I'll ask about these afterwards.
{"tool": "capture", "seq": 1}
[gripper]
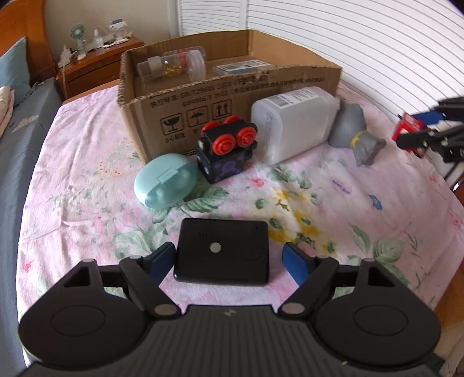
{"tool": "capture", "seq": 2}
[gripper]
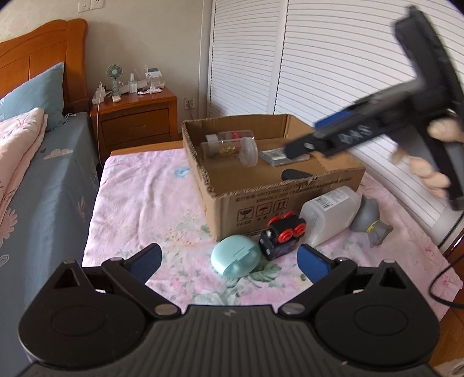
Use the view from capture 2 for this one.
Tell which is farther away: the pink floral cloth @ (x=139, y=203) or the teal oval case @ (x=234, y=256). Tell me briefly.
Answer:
Looks like the pink floral cloth.
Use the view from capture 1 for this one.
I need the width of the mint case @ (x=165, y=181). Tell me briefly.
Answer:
roughly 5.6 cm
